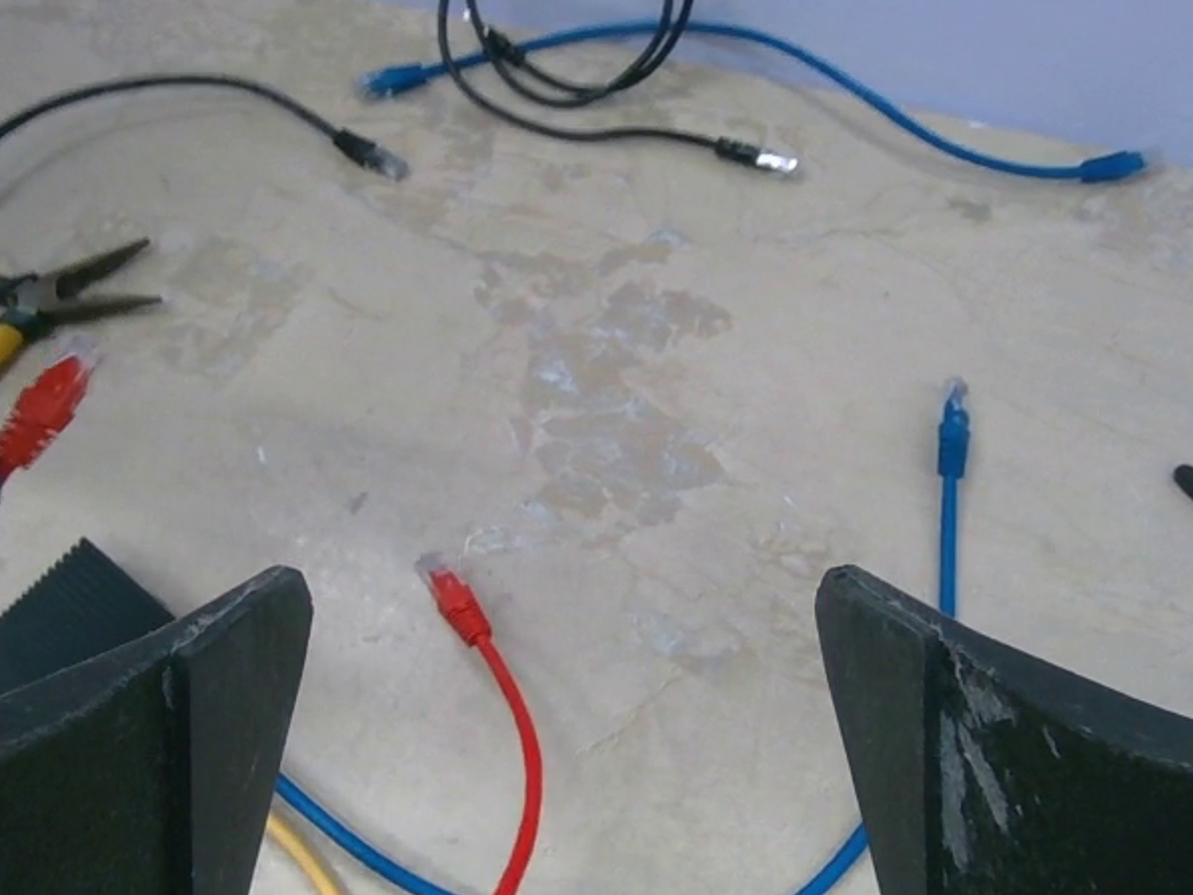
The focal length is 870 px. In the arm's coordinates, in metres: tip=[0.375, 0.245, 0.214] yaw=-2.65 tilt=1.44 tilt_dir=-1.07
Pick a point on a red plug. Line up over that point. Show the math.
Red plug: at (453, 595)
Going straight down, the gripper lands at: (594, 885)
Gap right in the image ≈ -0.054 m
Gap up in the image ≈ 0.105 m
Image right, in the arm's axes = (cos(yaw), sin(yaw)) = (cos(-2.65), sin(-2.65)) = (-0.882, -0.472)
Image up, in the arm's axes = (-sin(yaw), cos(yaw)) = (0.472, -0.882)
Move = gap right · image right + gap up · image up = -0.054 · (-0.882, -0.472) + 0.105 · (0.472, -0.882) = (0.097, -0.067) m
Goal = tip + move = (0.375, 0.245) + (0.097, -0.067) = (0.472, 0.178) m
Length of the move = √(0.097² + (-0.067)²) = 0.118 m
Lined up before moving (within 0.02 m)? 0.118 ≥ 0.02, so no
